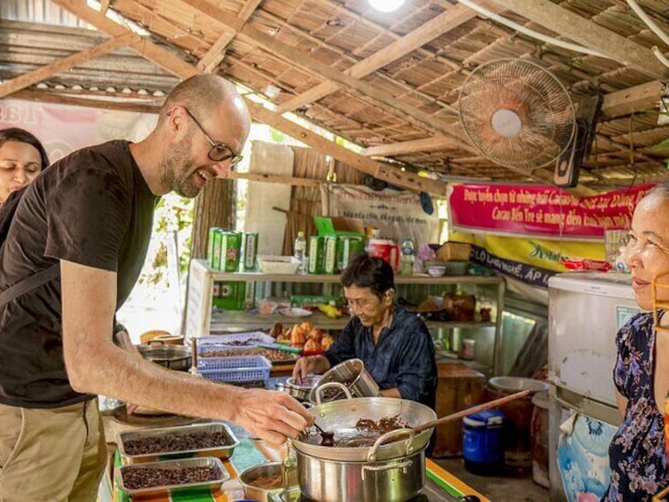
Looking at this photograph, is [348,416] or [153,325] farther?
[153,325]

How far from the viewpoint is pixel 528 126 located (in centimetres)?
362

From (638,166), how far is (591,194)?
0.42m

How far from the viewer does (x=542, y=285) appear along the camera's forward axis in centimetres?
619

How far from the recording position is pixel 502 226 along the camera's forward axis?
253 inches

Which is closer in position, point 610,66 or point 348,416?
point 348,416

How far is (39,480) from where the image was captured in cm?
190

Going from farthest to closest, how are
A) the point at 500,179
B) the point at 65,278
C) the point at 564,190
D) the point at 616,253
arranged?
the point at 500,179, the point at 564,190, the point at 616,253, the point at 65,278

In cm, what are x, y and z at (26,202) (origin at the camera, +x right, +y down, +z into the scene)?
(-91, -14, 181)

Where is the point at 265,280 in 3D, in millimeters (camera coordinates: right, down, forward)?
(-668, 283, 5938)

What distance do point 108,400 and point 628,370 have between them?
2.42 metres

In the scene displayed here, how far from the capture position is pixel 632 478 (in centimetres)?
175

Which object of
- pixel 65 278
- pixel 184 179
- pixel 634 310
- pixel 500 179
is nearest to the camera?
pixel 65 278

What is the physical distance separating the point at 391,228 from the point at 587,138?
3.78 metres

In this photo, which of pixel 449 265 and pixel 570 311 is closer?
pixel 570 311

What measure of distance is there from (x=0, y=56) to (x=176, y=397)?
5897 millimetres

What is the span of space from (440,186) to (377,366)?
12.3 ft

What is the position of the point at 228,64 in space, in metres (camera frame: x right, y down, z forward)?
(-1.06, -1.87, 6.19)

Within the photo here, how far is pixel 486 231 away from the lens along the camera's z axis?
6618mm

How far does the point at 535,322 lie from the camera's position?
22.0 ft

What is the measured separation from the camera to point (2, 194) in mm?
3372

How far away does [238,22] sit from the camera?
4742 mm

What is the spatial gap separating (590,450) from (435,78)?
2761mm
